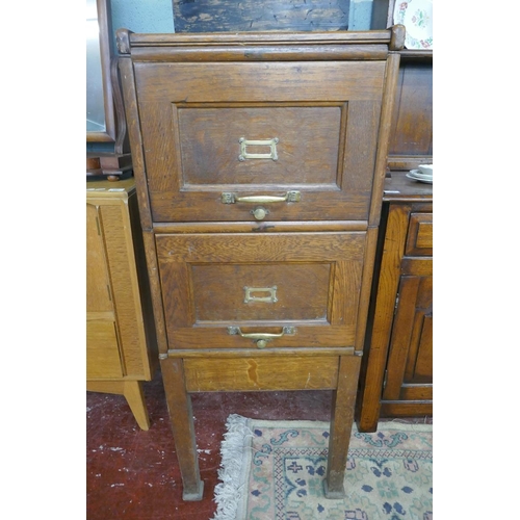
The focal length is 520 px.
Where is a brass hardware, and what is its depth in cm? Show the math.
Location: (260, 198)
Opposite edges: (222, 199), (301, 197)
Apparent size = √((301 - 222)² + (199 - 197)²) = 79 px
Actual size ≈ 14.9 cm
Distance from the camera = focal length × actual size / apparent size = 520 × 14.9 / 79 = 98.1 cm
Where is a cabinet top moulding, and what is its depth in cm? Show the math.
Location: (261, 46)
Opposite edges: (118, 48), (403, 44)
Apparent size = √((403 - 118)² + (48 - 44)²) = 285 px
Actual size ≈ 48.6 cm
Distance from the camera = focal length × actual size / apparent size = 520 × 48.6 / 285 = 88.7 cm
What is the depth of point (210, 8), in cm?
129.2
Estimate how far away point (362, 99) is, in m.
0.926
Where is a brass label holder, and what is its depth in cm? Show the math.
Location: (258, 144)
Opposite edges: (240, 149), (276, 148)
Apparent size = √((276 - 240)² + (149 - 148)²) = 36 px
Actual size ≈ 6.5 cm
Distance from the camera = focal length × actual size / apparent size = 520 × 6.5 / 36 = 93.9 cm
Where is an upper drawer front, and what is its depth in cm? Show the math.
Location: (260, 138)
Opposite edges: (144, 140), (377, 134)
Apparent size = √((377 - 144)² + (140 - 134)²) = 233 px
Actual size ≈ 42.6 cm
Distance from the camera = focal length × actual size / apparent size = 520 × 42.6 / 233 = 95.1 cm
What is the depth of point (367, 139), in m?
0.953
